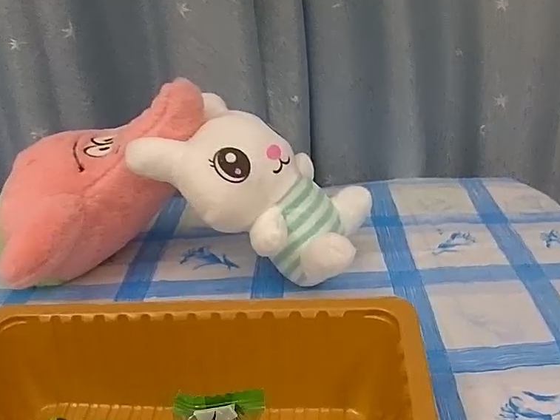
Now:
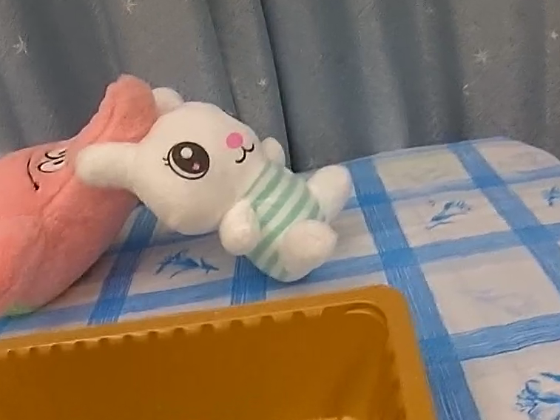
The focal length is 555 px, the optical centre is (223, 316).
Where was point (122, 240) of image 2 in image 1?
[148, 229]
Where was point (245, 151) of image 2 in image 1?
[282, 163]
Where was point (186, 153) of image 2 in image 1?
[230, 158]
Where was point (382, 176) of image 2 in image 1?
[396, 200]
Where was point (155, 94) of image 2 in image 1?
[204, 99]
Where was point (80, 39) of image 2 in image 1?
[126, 33]
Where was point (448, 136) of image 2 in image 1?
[460, 171]
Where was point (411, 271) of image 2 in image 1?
[416, 291]
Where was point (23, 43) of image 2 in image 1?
[72, 29]
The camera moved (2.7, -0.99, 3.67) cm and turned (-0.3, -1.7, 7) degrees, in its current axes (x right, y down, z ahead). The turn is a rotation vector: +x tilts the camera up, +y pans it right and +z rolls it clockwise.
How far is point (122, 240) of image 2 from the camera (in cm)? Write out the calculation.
In image 1: (148, 229)
Lens distortion: small
Corrected for the turn = (148, 229) rotated by (0.3, 1.7, -7) degrees = (154, 235)
Parallax in x = 154 − 122 = 32 px
Pixels from centre = 154 − 223 = -69 px
Depth = (focal length × move right − pixels from centre × move ahead) ÷ parallax = (555 × 2.7 − (-69) × 3.67) ÷ 32 = (1498.5 − (-253.23)) ÷ 32 = 1751.73 ÷ 32 = 54.7 cm
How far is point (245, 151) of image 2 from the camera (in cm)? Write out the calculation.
In image 1: (282, 163)
Lens distortion: too large to triangulate
Depth by eye ≈ 38.1 cm
